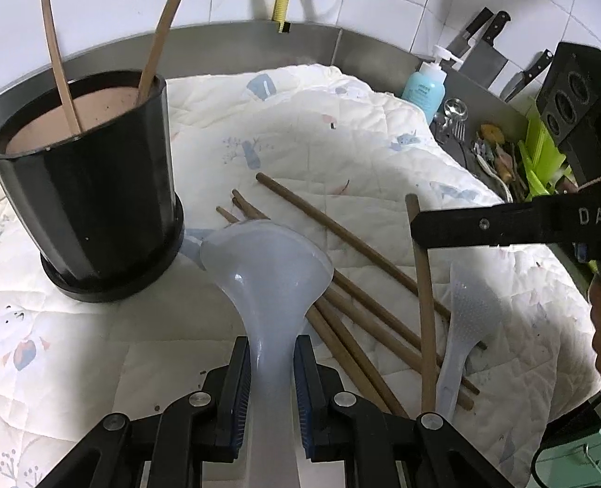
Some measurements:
In camera coordinates, the spot at pixel 193,245 has a depth of 19.0 cm.
The spot at pixel 152,442 and the spot at pixel 104,96 sit about 19.2 cm from each other.
Comparing how far the spot at pixel 221,209 and the spot at pixel 152,370 are from the camera, the nearer is the spot at pixel 152,370.
From where the picture was taken, the spot at pixel 151,383 is about 12.6 cm away.
The segment joining the spot at pixel 193,245 and the spot at pixel 69,222 has a length of 9.5 cm.
